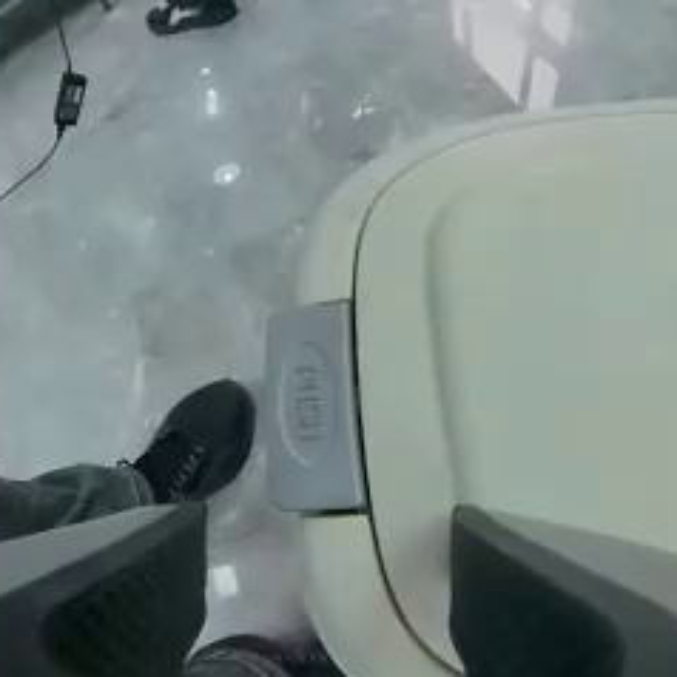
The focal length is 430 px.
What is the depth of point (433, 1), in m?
0.83
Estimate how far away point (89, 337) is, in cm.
67.9
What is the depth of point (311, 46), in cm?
85.0
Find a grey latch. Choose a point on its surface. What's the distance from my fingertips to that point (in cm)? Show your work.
Where the fingertips would meet: at (303, 516), depth ≈ 10.7 cm
Grey latch: at (305, 405), depth ≈ 12.7 cm
Forward = object depth - fingertip depth = 12.7 - 10.7 = 2.0 cm
Right of the fingertips ≈ 0.0 cm
Down from the fingertips ≈ -2.6 cm
Distance = √(forward² + right² + down²) = √(2.0² + 0.0² + (-2.6)²) = 3.3 cm
